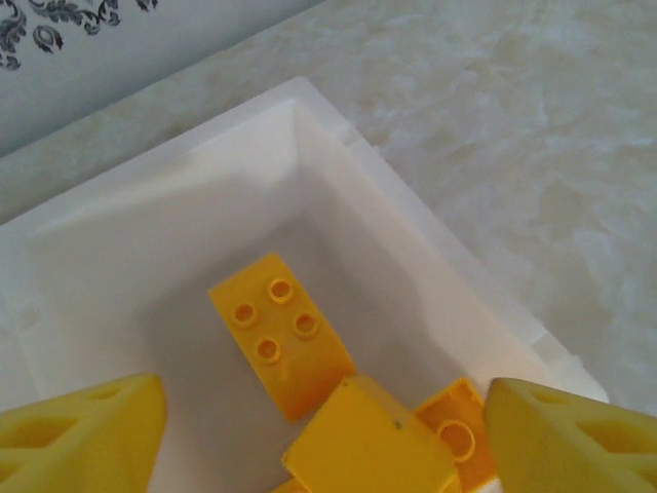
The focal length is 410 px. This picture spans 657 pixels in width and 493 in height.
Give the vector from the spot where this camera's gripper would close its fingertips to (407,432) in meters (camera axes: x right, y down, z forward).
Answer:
(0.024, 0.020, 0.025)

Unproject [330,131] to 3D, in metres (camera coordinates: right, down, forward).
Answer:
(0.003, -0.041, 0.142)

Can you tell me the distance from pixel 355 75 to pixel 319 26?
55mm

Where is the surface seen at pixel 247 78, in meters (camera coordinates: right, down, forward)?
(-0.048, -0.111, 0.261)

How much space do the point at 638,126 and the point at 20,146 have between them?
0.38 m

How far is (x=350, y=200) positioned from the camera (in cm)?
15.2

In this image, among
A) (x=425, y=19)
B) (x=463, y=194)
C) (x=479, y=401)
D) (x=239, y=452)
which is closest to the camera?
(x=479, y=401)

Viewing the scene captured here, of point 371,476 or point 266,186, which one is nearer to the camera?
point 371,476

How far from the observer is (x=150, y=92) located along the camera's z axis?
0.26 metres

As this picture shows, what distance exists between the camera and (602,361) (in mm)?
180

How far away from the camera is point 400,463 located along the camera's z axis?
11.5 cm

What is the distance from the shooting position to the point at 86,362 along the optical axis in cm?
11.6

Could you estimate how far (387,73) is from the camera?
26.0cm

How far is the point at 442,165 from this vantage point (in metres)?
0.23

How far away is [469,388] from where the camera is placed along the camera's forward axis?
5.70 inches

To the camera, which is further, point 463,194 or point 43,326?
point 463,194

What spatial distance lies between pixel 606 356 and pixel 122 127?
0.29m

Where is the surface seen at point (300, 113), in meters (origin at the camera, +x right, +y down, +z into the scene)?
(-0.008, -0.050, 0.148)

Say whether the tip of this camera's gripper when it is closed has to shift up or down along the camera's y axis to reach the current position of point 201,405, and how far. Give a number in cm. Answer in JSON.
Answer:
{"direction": "down", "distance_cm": 3.4}

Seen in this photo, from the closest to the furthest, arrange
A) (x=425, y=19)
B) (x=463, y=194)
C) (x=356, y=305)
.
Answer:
(x=356, y=305) < (x=463, y=194) < (x=425, y=19)

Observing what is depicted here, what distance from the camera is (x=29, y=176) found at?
9.14 inches

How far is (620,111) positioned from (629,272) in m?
0.11

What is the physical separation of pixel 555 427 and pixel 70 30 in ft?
0.93

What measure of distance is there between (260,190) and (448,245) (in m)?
0.09

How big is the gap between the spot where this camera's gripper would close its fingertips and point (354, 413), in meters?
0.04

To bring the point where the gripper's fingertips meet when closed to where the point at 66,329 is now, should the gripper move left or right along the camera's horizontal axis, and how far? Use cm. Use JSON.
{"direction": "left", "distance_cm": 7.4}

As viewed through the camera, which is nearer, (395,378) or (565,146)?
(395,378)
